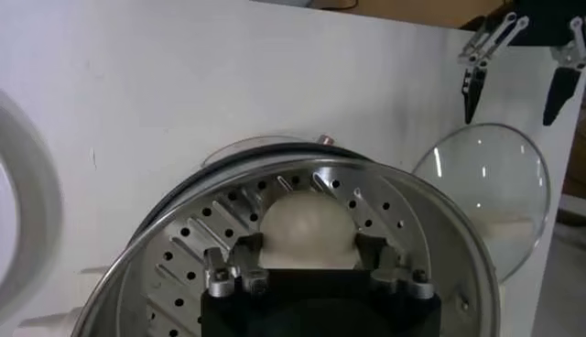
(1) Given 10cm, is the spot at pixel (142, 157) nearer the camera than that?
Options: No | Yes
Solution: No
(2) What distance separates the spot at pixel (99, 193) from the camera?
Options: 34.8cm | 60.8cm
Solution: 34.8cm
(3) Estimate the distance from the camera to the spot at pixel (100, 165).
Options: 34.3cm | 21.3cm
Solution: 34.3cm
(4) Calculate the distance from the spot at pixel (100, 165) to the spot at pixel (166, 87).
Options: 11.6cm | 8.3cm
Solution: 11.6cm
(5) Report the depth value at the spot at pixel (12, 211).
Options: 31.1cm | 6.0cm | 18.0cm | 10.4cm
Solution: 31.1cm
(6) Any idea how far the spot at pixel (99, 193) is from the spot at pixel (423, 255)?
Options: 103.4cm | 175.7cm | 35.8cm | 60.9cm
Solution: 35.8cm
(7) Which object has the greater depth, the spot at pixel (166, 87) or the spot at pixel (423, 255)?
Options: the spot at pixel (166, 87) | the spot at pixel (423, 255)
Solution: the spot at pixel (166, 87)
